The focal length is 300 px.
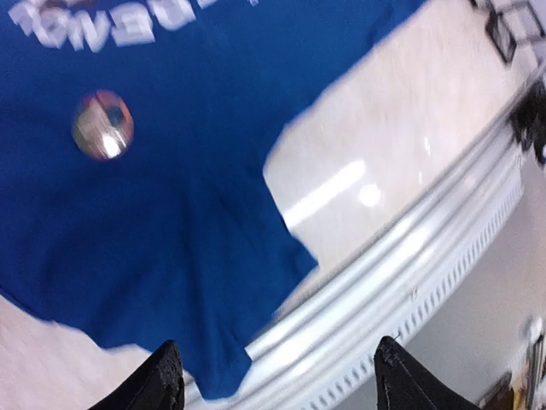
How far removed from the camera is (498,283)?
34.7cm

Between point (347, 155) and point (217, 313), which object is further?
point (347, 155)

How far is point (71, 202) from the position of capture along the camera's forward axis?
0.17 metres

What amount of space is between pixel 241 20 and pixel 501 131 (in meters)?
0.35

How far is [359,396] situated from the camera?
0.28 metres

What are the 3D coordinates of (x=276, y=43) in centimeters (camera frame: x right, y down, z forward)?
(0.2, -12.2, 20.5)

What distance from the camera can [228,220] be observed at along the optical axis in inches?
8.19

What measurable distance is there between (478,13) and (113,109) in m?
0.45

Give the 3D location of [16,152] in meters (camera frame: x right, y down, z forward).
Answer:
(-0.177, -0.036, 0.152)

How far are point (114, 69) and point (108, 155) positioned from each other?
6.0 cm

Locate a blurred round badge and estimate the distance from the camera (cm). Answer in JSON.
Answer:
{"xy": [102, 125], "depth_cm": 17.3}

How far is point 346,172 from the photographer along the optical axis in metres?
0.24

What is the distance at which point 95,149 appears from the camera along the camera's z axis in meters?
0.17

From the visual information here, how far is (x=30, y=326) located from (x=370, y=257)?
295 millimetres

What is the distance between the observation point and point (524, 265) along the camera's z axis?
1.234 feet

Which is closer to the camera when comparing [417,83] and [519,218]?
[417,83]

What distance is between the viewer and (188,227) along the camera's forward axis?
0.20 metres

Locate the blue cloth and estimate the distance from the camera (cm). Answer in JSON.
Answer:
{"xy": [171, 213], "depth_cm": 19.3}

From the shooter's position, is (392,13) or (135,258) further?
(392,13)
